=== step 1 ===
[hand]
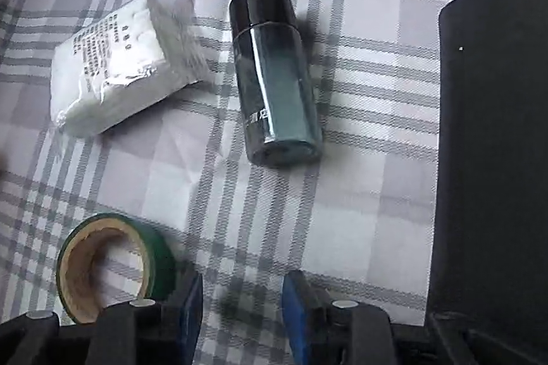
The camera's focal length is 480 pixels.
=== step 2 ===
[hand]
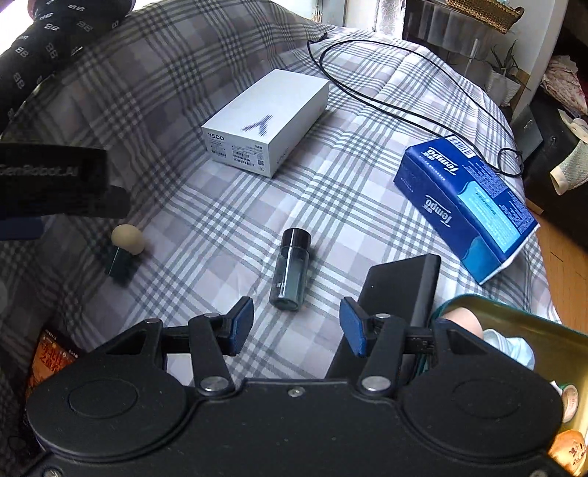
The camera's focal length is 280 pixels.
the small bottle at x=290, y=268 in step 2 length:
72 millimetres
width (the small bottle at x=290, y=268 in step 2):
27 millimetres
